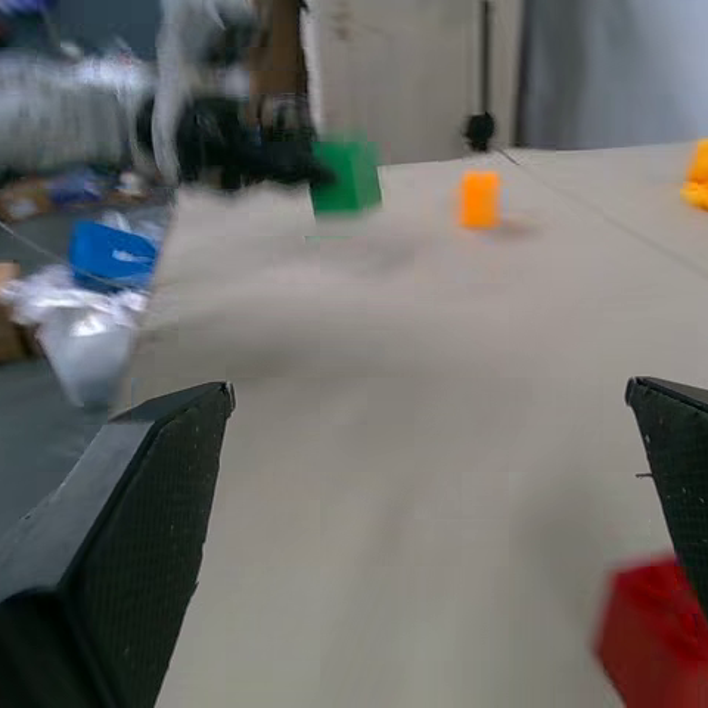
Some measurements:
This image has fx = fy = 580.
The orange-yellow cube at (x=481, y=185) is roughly 3.4 cm across.
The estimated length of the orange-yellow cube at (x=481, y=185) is 5.2 cm.
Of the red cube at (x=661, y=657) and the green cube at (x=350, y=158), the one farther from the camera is the green cube.
